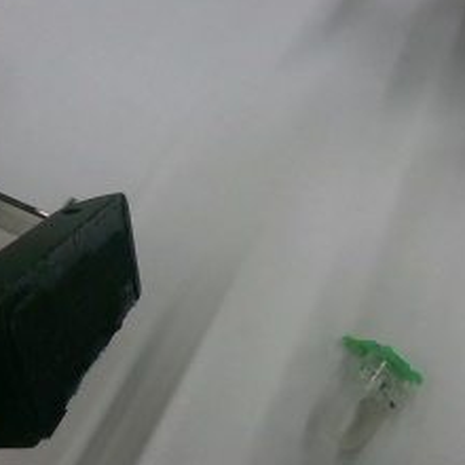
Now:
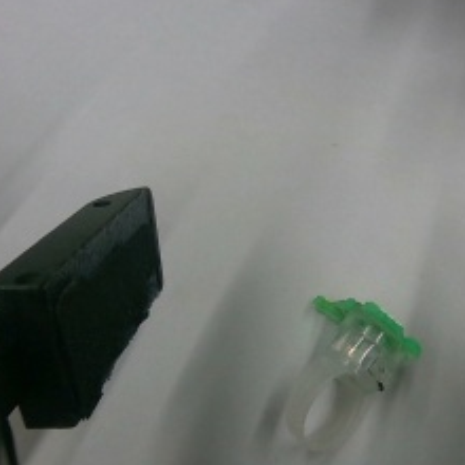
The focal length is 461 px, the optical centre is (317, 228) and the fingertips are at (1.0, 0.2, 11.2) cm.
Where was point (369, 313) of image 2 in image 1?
[384, 352]
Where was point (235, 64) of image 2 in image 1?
[278, 133]
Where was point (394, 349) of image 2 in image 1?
[402, 379]
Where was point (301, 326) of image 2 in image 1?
[334, 356]
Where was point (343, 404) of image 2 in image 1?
[365, 418]
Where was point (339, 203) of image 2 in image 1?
[361, 259]
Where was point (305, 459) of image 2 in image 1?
[337, 456]
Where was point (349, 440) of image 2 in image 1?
[368, 443]
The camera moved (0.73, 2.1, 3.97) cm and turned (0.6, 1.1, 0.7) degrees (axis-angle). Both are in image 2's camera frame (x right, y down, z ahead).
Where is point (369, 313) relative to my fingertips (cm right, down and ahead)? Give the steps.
Match in image 1: (384, 352)
Lens distortion: small
With the camera's turn undone = (384, 352) rotated by (-0.6, -1.1, -0.7) degrees = (377, 356)
Disparity in y = 356 - 313 = 43 px
Pixels from centre = 356 - 228 = 128 px
Depth = (focal length * move down - pixels from centre * move ahead) / disparity = (461 * 2.1 - 128 * 3.97) / 43 = (968.1 - 508.16) / 43 = 459.94 / 43 = 10.7 cm
Right of the camera = (x - centre x) * depth / focal length = (369 - 317) * 10.7 / 461 = 1.2 cm
Down from the camera = (y - centre y) * depth / focal length = (313 - 228) * 10.7 / 461 = 2.0 cm
Offset = (right, down, depth) - fingertips = (1.2, 2.0, 10.7) - (1.0, 0.2, 11.2) = (0.2, 1.8, -0.5) cm
Between the fingers? maybe
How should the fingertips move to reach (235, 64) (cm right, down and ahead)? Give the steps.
Match in image 1: (278, 133)
Lens distortion: small
With the camera's turn undone = (278, 133) rotated by (-0.6, -1.1, -0.7) degrees = (268, 138)
Disparity in y = 138 - 64 = 74 px
Pixels from centre = 138 - 228 = -90 px
Depth = (focal length * move down - pixels from centre * move ahead) / disparity = (461 * 2.1 - (-90) * 3.97) / 74 = (968.1 - (-357.3)) / 74 = 1325.4 / 74 = 17.9 cm
Right of the camera = (x - centre x) * depth / focal length = (235 - 317) * 17.9 / 461 = -3.2 cm
Down from the camera = (y - centre y) * depth / focal length = (64 - 228) * 17.9 / 461 = -6.4 cm
Offset = (right, down, depth) - fingertips = (-3.2, -6.4, 17.9) - (1.0, 0.2, 11.2) = (-4.2, -6.6, 6.7) cm
Between the fingers? no
